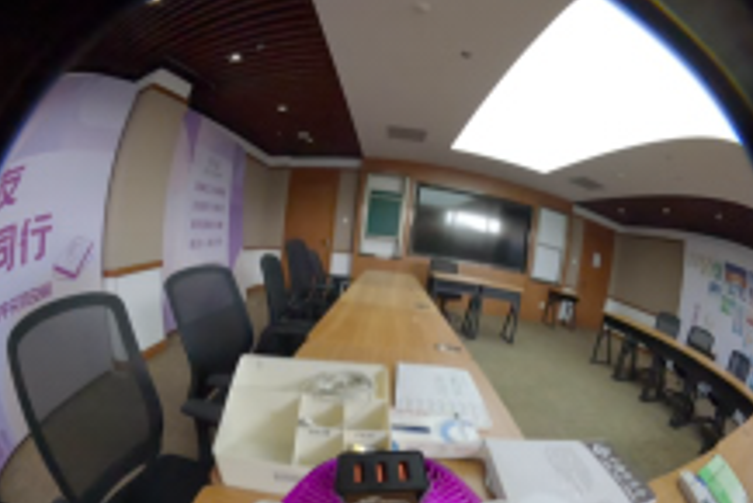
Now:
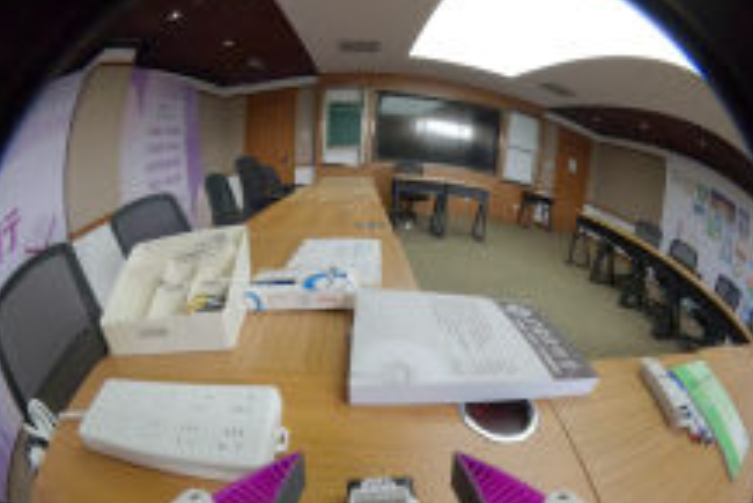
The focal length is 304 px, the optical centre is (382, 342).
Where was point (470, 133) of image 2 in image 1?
[498, 228]
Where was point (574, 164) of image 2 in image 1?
[598, 259]
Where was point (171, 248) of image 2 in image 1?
[292, 372]
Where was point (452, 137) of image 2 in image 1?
[485, 234]
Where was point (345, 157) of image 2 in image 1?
[382, 248]
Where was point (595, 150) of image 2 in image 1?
[617, 242]
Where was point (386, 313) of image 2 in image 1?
[519, 466]
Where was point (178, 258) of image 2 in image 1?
[312, 393]
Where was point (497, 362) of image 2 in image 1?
[602, 501]
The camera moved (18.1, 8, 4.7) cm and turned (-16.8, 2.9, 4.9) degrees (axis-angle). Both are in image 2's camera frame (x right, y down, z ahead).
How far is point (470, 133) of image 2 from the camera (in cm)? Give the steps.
In image 1: (498, 228)
Lens distortion: too large to triangulate
Depth by eye ≈ 429.2 cm
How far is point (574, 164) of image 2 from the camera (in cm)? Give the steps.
In image 1: (598, 259)
Lens distortion: too large to triangulate
Depth by eye ≈ 465.3 cm
